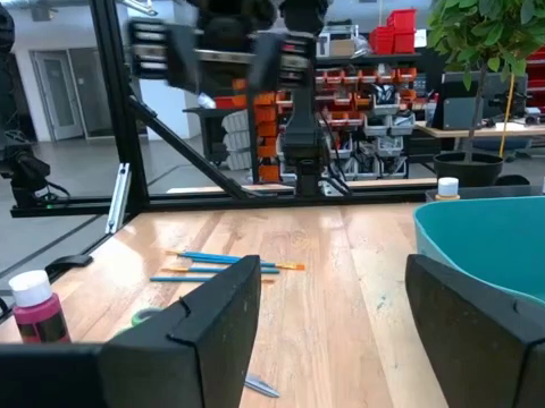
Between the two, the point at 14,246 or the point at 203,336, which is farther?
the point at 14,246

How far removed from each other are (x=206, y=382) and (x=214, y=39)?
0.351 meters

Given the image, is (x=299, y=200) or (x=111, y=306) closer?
(x=111, y=306)

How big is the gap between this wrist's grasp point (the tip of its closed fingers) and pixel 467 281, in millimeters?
38

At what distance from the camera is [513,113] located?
2511 millimetres

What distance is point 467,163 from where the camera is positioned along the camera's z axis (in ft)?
2.011

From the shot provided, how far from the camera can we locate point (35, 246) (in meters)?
2.767

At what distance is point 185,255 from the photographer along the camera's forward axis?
22.18 inches

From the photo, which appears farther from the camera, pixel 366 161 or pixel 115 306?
pixel 366 161

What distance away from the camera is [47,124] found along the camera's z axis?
16.286 ft

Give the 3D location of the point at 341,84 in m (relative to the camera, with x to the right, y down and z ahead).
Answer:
(0.421, -0.731, 2.230)

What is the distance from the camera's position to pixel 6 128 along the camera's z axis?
0.716m

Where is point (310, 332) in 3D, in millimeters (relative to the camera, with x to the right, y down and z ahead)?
(39, 132, 375)

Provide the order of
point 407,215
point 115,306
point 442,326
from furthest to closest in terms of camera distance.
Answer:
point 407,215
point 115,306
point 442,326

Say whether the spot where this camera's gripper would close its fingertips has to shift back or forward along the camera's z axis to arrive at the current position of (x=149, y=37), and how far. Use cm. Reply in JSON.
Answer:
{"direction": "forward", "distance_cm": 23.6}

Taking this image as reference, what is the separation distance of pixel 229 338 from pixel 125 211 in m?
0.732

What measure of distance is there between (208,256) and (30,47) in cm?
555.7

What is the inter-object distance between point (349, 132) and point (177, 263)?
194.3cm

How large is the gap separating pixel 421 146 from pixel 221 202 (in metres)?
2.819

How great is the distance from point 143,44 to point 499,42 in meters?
0.520

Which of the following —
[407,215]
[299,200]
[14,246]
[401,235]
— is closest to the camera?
[401,235]

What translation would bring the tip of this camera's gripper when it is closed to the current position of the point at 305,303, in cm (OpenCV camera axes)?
(2.2, 9.6, 31.8)

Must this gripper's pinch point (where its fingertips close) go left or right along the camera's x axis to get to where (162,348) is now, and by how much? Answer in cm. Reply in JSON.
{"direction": "left", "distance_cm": 3.4}

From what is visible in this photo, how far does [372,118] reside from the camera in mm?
2244

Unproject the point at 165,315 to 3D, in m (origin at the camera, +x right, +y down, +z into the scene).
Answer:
(-0.020, 0.021, 0.069)

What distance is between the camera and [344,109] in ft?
7.466

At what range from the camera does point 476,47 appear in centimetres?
55.6
